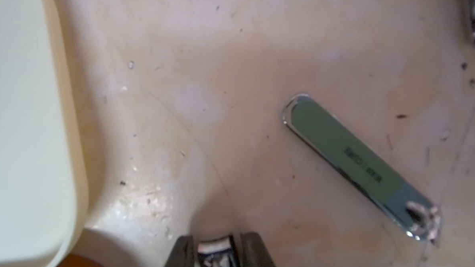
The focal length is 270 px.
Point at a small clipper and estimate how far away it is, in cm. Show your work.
Position in the image: (407, 207)
Edge pixels: (353, 185), (378, 156)
Span in pixels = √((378 - 353)² + (185 - 156)²) = 38 px
Actual span ≈ 1.1 cm
Distance from the camera = focal length × actual span / span in pixels = 270 × 1.1 / 38 = 7.8 cm
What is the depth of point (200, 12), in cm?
9.2
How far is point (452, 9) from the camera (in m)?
0.09
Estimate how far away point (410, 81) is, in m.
0.09
